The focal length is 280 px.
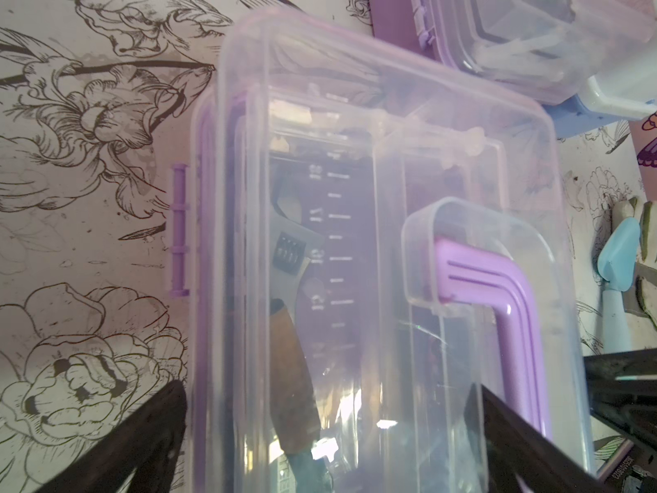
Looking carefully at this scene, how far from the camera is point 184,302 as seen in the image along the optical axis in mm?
167

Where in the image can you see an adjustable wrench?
(290, 264)

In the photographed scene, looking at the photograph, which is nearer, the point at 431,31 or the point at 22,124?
the point at 22,124

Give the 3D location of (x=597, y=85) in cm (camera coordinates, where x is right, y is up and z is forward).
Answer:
(23.5, 13.1, 23.9)

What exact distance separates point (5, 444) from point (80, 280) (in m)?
0.076

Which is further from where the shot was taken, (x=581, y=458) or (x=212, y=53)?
(x=212, y=53)

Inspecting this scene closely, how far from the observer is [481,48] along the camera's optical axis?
172mm

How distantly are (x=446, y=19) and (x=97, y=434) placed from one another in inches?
11.97

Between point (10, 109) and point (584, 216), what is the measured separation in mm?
562

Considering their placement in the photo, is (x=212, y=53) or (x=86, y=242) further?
(x=212, y=53)

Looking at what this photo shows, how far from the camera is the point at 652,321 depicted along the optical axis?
412 mm

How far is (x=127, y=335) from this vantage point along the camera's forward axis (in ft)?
0.508

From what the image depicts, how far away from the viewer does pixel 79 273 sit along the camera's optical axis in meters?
0.148

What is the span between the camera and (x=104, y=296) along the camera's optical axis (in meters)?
0.152

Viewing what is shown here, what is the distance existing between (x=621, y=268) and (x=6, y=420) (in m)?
0.597

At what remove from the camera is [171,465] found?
87 millimetres

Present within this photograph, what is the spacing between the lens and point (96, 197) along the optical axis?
15.4cm

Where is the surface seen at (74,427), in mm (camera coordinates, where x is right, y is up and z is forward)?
(-130, -87, 142)
